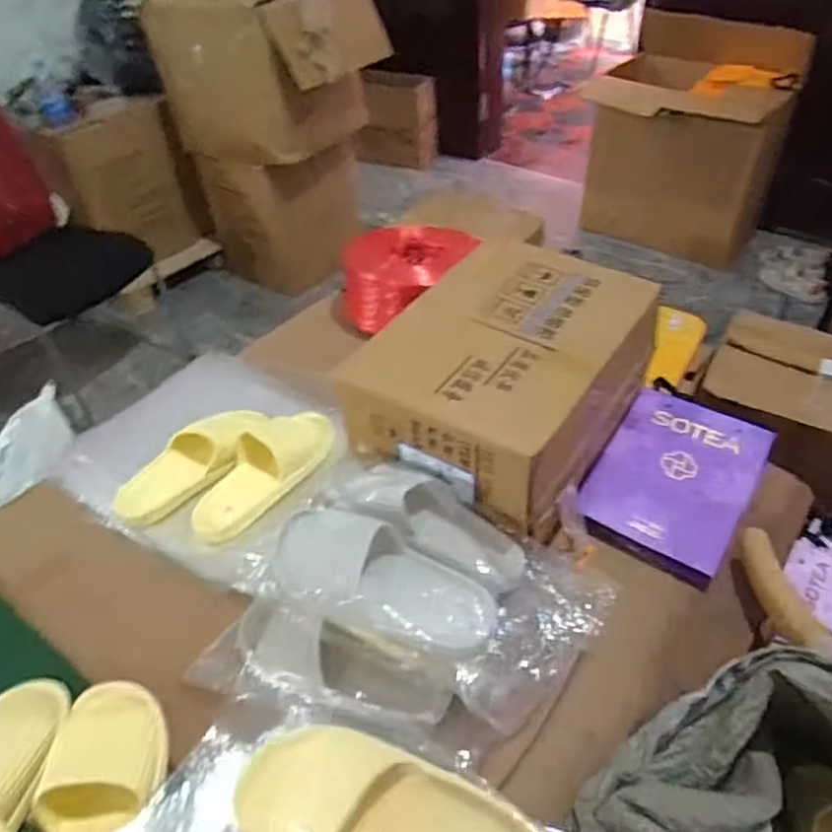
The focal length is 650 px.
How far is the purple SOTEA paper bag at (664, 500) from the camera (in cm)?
96.9
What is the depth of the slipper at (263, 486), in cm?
93.5
